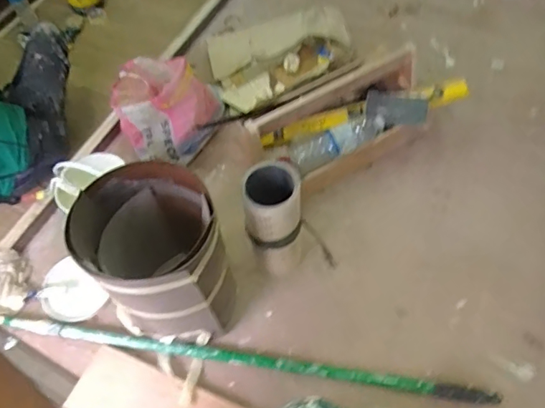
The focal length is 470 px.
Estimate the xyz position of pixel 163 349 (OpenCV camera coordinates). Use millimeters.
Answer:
(-245, 330, 1069)

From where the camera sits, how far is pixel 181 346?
105.9 centimetres

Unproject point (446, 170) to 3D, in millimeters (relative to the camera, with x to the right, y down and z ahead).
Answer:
(470, -92, 1279)

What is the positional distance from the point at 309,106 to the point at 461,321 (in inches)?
25.08

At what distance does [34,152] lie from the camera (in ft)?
5.359

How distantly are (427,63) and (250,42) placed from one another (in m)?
0.594

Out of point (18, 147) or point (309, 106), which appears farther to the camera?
point (18, 147)

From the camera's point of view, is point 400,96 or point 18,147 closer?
point 400,96

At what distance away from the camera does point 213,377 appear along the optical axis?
3.384 feet

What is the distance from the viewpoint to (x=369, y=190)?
1.251 metres

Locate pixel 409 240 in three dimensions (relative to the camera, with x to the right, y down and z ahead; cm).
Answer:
(34.0, 9.1, 117.1)

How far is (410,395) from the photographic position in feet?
3.190

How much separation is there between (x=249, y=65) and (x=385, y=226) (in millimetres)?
716

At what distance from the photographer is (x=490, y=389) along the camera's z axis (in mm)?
989

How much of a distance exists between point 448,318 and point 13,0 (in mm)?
2412

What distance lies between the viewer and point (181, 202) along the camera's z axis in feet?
3.259

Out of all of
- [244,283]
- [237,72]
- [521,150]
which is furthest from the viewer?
[237,72]

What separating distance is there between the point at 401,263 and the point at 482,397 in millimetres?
329

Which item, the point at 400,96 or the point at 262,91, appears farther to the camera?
the point at 262,91

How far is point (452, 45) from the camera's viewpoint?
5.136 ft

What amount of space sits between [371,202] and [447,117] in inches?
15.24

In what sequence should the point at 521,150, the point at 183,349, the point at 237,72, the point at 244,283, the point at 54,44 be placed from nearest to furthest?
the point at 183,349 < the point at 244,283 < the point at 521,150 < the point at 237,72 < the point at 54,44

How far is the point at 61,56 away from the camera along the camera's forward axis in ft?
5.803
